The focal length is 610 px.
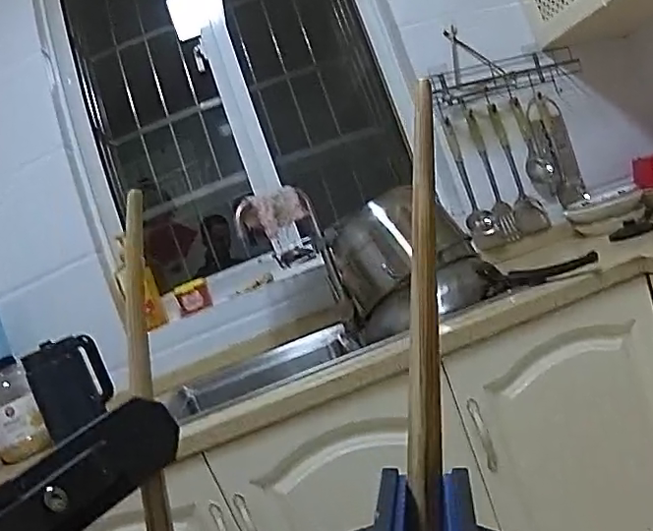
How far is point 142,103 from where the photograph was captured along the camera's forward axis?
160.6 centimetres

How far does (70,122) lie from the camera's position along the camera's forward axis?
5.104 ft

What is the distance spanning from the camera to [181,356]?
1536 millimetres

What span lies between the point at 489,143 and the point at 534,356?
0.76m

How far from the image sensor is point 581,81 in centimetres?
159.8

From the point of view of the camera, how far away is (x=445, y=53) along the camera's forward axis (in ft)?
5.16

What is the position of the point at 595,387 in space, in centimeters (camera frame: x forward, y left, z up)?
(101.5, -48.7, -21.9)

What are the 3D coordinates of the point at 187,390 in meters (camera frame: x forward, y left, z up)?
(1.379, 0.331, -0.284)

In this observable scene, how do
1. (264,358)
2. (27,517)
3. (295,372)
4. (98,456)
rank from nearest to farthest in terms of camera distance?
(27,517)
(98,456)
(295,372)
(264,358)

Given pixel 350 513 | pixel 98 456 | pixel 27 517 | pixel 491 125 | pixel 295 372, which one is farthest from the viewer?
pixel 491 125

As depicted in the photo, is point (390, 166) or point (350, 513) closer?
point (350, 513)

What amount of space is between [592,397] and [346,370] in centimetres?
45.6

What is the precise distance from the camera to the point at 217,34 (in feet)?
5.29

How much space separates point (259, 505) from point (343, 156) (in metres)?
1.00

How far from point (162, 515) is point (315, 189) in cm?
153.4

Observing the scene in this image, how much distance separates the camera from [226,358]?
150.9 centimetres

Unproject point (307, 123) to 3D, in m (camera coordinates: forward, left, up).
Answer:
(1.647, 0.059, 0.391)

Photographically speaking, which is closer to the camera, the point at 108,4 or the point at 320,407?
the point at 320,407

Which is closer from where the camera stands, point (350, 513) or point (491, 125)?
point (350, 513)

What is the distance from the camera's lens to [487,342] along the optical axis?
999 mm

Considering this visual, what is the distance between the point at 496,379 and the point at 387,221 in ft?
1.41

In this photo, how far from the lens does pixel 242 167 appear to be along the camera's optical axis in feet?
5.36

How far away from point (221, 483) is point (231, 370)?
469mm
